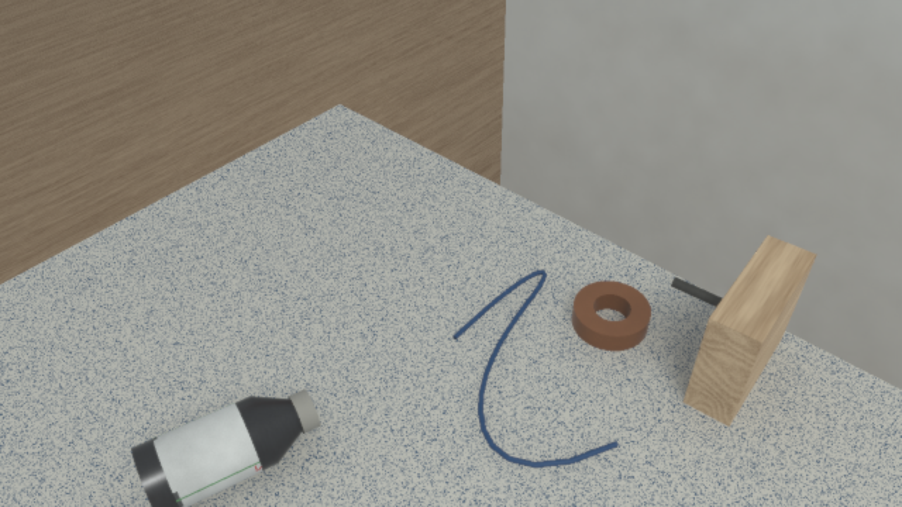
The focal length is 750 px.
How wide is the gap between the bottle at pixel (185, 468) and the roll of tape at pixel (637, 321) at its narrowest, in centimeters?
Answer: approx. 23 centimeters
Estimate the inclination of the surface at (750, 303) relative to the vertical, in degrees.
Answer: approx. 90°
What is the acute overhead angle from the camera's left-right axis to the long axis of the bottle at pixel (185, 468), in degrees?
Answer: approx. 30°
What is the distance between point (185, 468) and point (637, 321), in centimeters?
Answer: approx. 37 centimeters
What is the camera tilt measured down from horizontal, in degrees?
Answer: approx. 42°
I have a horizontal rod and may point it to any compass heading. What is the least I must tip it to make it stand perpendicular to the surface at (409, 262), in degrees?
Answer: approx. 90°
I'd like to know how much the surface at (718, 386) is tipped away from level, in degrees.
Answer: approx. 90°
